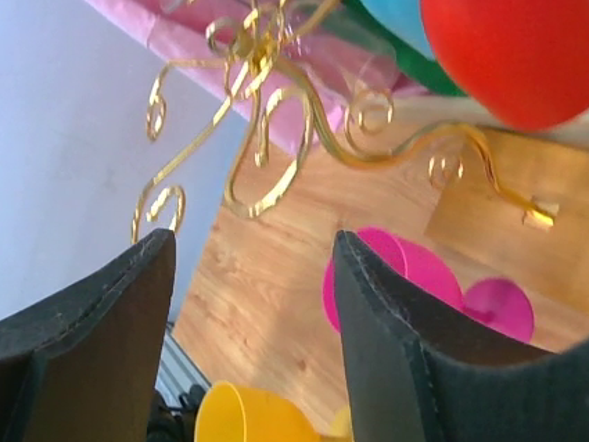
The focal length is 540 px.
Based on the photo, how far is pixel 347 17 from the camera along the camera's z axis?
0.408 metres

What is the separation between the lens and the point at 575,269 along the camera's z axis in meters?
0.424

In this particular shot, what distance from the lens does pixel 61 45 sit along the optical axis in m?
0.804

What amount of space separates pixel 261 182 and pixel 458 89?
1.337 ft

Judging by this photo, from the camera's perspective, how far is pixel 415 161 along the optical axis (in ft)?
2.000

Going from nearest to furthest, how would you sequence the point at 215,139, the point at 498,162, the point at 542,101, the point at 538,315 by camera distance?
the point at 542,101, the point at 538,315, the point at 498,162, the point at 215,139

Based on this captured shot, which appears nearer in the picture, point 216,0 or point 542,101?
point 542,101

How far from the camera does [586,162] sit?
0.435 meters

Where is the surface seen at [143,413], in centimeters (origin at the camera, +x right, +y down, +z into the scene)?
(-3.3, 4.1, 11.9)

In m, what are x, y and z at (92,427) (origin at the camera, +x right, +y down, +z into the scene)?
(-0.032, 0.032, 0.086)

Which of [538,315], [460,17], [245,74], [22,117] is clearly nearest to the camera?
[460,17]

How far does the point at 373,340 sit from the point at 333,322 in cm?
32.2

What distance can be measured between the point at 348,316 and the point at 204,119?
876mm

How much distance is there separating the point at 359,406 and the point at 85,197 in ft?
2.815

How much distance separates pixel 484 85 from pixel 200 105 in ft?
2.441

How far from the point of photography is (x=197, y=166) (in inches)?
38.26

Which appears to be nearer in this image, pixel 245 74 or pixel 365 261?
pixel 365 261

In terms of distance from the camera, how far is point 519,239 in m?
0.467

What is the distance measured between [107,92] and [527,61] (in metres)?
0.750

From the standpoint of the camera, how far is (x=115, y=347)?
97 mm

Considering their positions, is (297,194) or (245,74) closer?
(245,74)

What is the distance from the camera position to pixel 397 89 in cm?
56.2

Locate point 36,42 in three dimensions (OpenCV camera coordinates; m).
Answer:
(-0.393, -0.272, 0.785)
